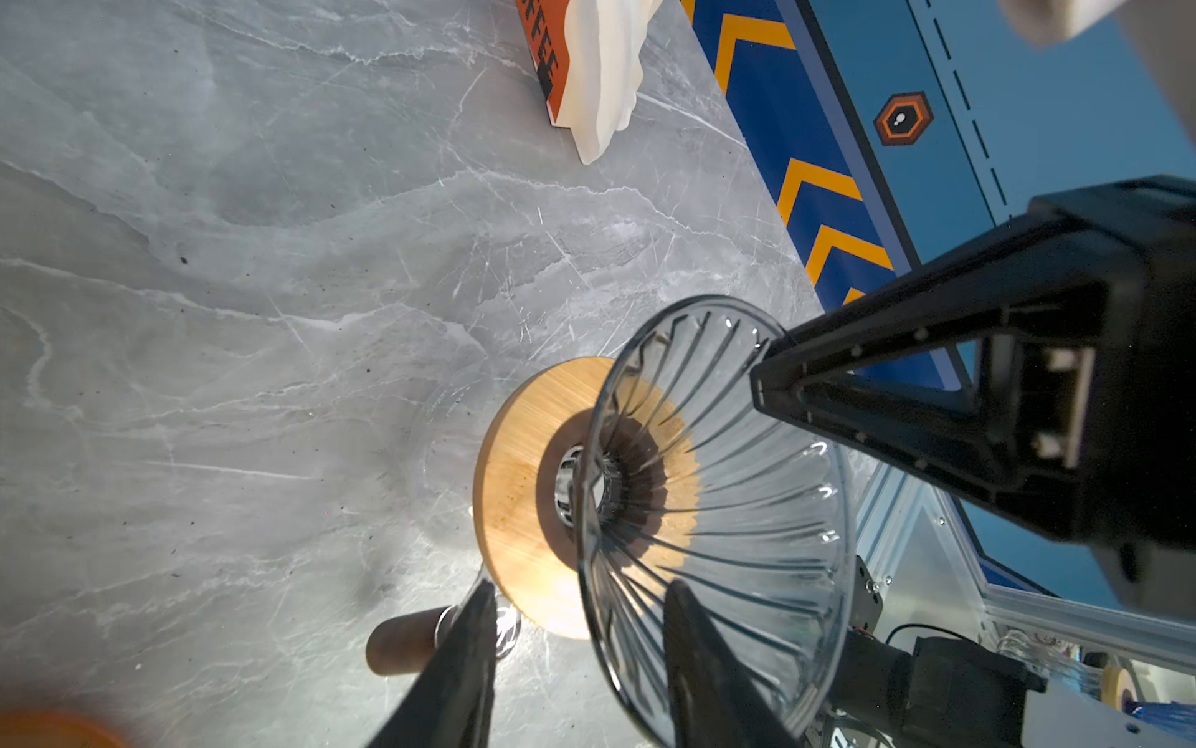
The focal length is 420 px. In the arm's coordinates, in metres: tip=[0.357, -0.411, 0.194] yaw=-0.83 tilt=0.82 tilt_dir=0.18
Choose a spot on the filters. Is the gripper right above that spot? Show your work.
Filters: at (602, 70)
Going straight down, the gripper lands at: (496, 559)
Offset right in the image ~ 0.077 m
Offset up in the image ~ 0.260 m
Image right, in the arm's axes = (cos(yaw), sin(yaw)) = (cos(-0.83), sin(-0.83)) = (0.675, -0.738)
Image up, in the arm's axes = (-sin(yaw), cos(yaw)) = (0.738, 0.675)
Move = offset right * image right + offset up * image up = 0.077 * (0.675, -0.738) + 0.260 * (0.738, 0.675) = (0.244, 0.119) m
Goal = tip + move = (0.357, -0.411) + (0.244, 0.119) = (0.601, -0.292) m
Distance to move = sqrt(0.244**2 + 0.119**2) = 0.271 m
Lined up (within 0.02 m)? 0.271 >= 0.02, so no
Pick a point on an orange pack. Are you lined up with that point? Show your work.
Orange pack: at (541, 64)
Going straight down, the gripper lands at: (496, 559)
Offset right in the image ~ 0.059 m
Offset up in the image ~ 0.304 m
Image right, in the arm's axes = (cos(yaw), sin(yaw)) = (cos(-0.83), sin(-0.83)) = (0.675, -0.738)
Image up, in the arm's axes = (-sin(yaw), cos(yaw)) = (0.738, 0.675)
Move = offset right * image right + offset up * image up = 0.059 * (0.675, -0.738) + 0.304 * (0.738, 0.675) = (0.264, 0.162) m
Goal = tip + move = (0.357, -0.411) + (0.264, 0.162) = (0.621, -0.249) m
Distance to move = sqrt(0.264**2 + 0.162**2) = 0.310 m
Lined up (within 0.02 m)? 0.310 >= 0.02, so no
